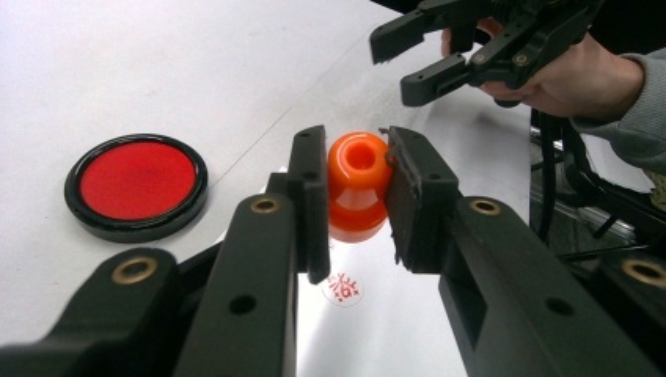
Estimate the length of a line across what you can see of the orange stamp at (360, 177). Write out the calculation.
Actual size ≈ 3.4 cm
Edges: (360, 132), (360, 241)
Size in the image = 241 - 132 = 109 px
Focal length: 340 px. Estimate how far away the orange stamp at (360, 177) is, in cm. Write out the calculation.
Depth = focal length * actual size / size in the image = 340 * 3.4 / 109 = 10.6 cm
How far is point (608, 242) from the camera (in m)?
1.216
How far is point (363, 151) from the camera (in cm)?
10.4
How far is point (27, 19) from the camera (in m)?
0.267
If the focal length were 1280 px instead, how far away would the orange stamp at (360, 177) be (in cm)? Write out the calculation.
Depth = focal length * actual size / size in the image = 1280 * 3.4 / 109 = 39.9 cm
